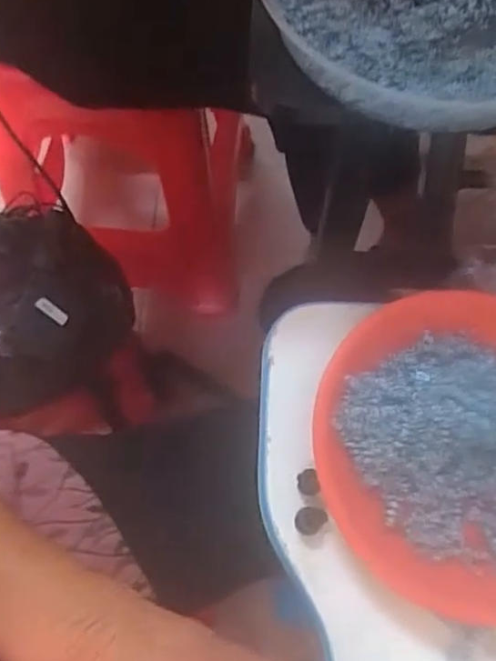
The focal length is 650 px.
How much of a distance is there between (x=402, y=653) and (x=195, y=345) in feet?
2.597

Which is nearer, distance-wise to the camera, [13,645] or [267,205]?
[13,645]

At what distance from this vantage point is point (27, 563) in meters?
0.338

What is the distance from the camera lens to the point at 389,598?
1.232 ft

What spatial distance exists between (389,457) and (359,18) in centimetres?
26.7

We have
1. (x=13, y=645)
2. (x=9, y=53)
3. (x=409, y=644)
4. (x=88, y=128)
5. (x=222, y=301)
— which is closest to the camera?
(x=13, y=645)

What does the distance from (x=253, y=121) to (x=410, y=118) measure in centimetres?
90.4

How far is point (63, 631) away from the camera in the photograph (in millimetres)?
323

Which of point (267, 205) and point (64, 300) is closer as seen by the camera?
point (64, 300)

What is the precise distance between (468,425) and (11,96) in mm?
638

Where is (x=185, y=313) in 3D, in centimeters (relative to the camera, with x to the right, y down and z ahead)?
(-10.3, -3.0, 109.7)

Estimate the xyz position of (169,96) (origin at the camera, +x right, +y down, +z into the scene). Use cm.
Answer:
(-8.5, -25.7, 71.5)

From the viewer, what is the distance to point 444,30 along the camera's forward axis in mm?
410

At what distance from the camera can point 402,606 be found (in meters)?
0.373

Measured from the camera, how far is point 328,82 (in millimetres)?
389

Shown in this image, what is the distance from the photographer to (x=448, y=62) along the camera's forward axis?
0.395m

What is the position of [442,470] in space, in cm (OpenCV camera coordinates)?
(11.6, 8.3, 38.5)

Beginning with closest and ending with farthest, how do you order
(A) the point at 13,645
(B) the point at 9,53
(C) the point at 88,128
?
1. (A) the point at 13,645
2. (B) the point at 9,53
3. (C) the point at 88,128

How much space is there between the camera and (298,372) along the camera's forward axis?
0.427 meters

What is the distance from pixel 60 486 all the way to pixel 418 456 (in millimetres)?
255

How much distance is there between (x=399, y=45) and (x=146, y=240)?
63.5 cm

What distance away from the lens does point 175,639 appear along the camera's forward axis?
12.16 inches

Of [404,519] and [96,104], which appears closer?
[404,519]
